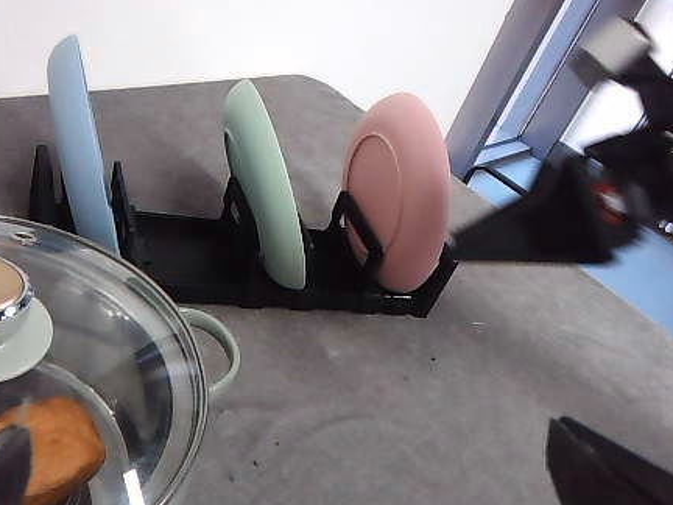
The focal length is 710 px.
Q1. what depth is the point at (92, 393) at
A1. 45.8 cm

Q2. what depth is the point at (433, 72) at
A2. 160.3 cm

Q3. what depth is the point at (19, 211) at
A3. 66.6 cm

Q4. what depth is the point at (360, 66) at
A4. 136.4 cm

